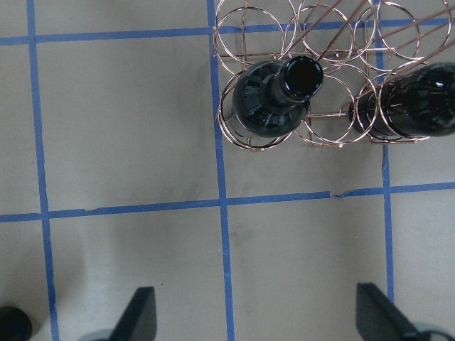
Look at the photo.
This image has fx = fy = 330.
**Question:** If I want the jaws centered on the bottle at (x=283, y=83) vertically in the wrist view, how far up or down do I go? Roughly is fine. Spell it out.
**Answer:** up by eleven centimetres

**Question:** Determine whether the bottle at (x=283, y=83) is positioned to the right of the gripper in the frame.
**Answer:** yes

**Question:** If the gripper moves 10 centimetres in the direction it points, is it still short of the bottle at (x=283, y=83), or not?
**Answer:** no

